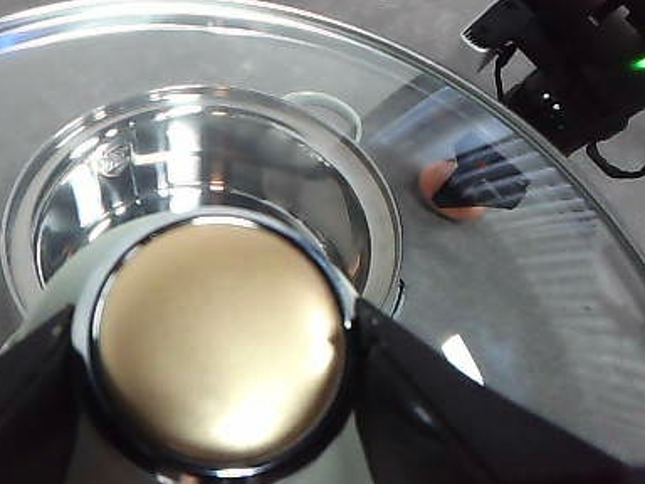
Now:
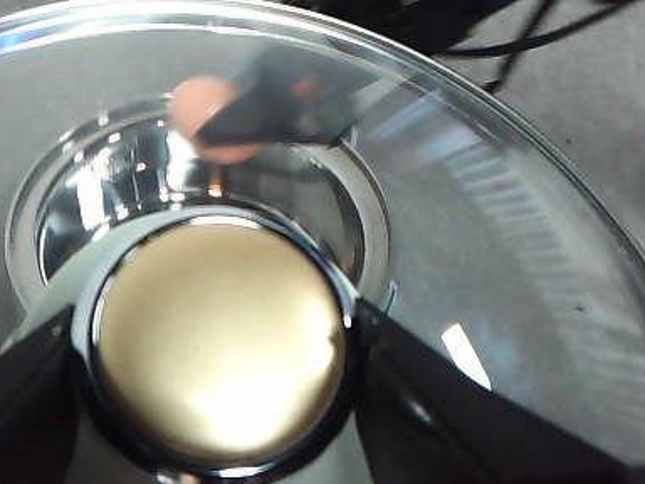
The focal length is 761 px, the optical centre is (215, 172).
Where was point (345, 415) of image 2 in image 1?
on the gripper
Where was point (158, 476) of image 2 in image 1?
moved
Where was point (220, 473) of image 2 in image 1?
moved
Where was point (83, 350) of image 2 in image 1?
on the gripper
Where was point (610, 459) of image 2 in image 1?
on the gripper
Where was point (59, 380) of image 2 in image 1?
on the gripper
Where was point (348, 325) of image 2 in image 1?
on the gripper
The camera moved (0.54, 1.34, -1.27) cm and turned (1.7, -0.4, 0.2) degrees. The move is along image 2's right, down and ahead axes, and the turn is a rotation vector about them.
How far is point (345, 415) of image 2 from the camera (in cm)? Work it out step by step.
In image 1: it moves with the camera, so can't triangulate
Estimated depth ≈ 10.8 cm
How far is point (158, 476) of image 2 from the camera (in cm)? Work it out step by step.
In image 1: it moved, so can't triangulate
Estimated depth ≈ 10.2 cm
